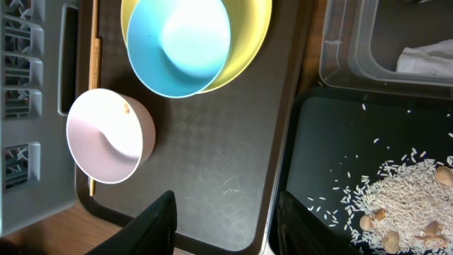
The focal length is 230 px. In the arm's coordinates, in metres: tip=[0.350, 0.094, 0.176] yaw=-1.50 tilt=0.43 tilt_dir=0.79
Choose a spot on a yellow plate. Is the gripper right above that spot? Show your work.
Yellow plate: pixel (249, 11)
Spot straight below the gripper: (270, 139)
Gap right in the picture: about -0.024 m
Gap up in the picture: about 0.142 m
Picture right, in the arm's axes = (cos(yaw), sin(yaw)) = (cos(-1.50), sin(-1.50)) = (0.071, -0.997)
Picture up, in the arm's axes = (-sin(yaw), cos(yaw)) = (0.997, 0.071)
Move = gap right * picture right + gap up * picture up = -0.024 * (0.071, -0.997) + 0.142 * (0.997, 0.071) = (0.140, 0.034) m
New position = tip + move = (0.350, 0.094) + (0.140, 0.034) = (0.490, 0.128) m
Length of the move = sqrt(0.140^2 + 0.034^2) = 0.144 m
Lined up (within 0.02 m)? 0.144 >= 0.02, so no
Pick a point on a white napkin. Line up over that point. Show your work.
White napkin: pixel (427, 59)
Spot straight below the gripper: (270, 139)
Gap right in the picture: about 0.135 m
Gap up in the picture: about 0.082 m
Picture right, in the arm's axes = (cos(yaw), sin(yaw)) = (cos(-1.50), sin(-1.50)) = (0.071, -0.997)
Picture up, in the arm's axes = (-sin(yaw), cos(yaw)) = (0.997, 0.071)
Move = gap right * picture right + gap up * picture up = 0.135 * (0.071, -0.997) + 0.082 * (0.997, 0.071) = (0.091, -0.129) m
New position = tip + move = (0.350, 0.094) + (0.091, -0.129) = (0.441, -0.035) m
Length of the move = sqrt(0.091^2 + (-0.129)^2) = 0.158 m
Lined up before moving (within 0.02 m)? 0.158 >= 0.02, so no
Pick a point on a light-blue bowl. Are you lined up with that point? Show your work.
Light-blue bowl: pixel (178, 30)
Spot straight below the gripper: (270, 139)
Gap right in the picture: about -0.112 m
Gap up in the picture: about 0.129 m
Picture right, in the arm's axes = (cos(yaw), sin(yaw)) = (cos(-1.50), sin(-1.50)) = (0.071, -0.997)
Picture up, in the arm's axes = (-sin(yaw), cos(yaw)) = (0.997, 0.071)
Move = gap right * picture right + gap up * picture up = -0.112 * (0.071, -0.997) + 0.129 * (0.997, 0.071) = (0.121, 0.121) m
New position = tip + move = (0.350, 0.094) + (0.121, 0.121) = (0.471, 0.215) m
Length of the move = sqrt(0.121^2 + 0.121^2) = 0.171 m
Lined up (within 0.02 m)? 0.171 >= 0.02, so no
